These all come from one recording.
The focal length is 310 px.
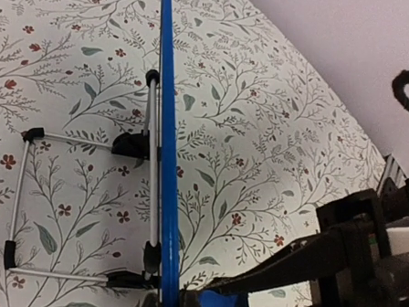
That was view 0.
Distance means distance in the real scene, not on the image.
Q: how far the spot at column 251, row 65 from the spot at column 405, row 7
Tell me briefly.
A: Close to 42.1 centimeters.
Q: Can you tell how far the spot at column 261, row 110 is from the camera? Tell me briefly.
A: Maybe 53.1 centimeters.
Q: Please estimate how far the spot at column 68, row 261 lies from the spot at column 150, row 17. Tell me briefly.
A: About 43.0 centimeters.
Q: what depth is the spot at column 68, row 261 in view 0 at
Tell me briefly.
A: Maybe 26.3 centimeters.
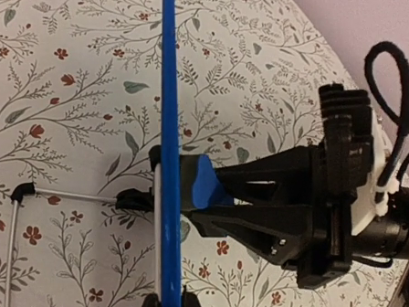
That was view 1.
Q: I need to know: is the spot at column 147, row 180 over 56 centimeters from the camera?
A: No
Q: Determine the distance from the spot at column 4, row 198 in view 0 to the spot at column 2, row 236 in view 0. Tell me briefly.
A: approx 3.8 centimeters
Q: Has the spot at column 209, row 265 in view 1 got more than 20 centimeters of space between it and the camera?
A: Yes
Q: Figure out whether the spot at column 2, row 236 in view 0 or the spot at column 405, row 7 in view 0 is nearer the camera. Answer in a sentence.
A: The nearer one is the spot at column 2, row 236 in view 0.
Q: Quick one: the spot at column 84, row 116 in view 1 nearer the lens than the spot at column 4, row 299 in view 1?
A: No
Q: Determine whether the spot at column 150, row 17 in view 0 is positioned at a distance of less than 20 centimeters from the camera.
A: No
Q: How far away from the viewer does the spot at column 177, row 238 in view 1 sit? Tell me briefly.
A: 8.7 centimeters from the camera.
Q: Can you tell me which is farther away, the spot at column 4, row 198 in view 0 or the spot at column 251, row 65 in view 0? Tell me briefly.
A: The spot at column 251, row 65 in view 0 is further.
